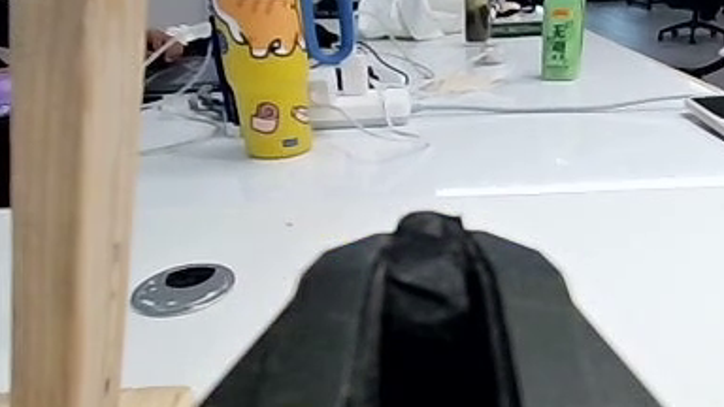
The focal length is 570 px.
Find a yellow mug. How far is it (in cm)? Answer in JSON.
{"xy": [263, 6], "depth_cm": 52.5}
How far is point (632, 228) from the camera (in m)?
0.38
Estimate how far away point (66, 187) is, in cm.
14.1
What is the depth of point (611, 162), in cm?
49.8
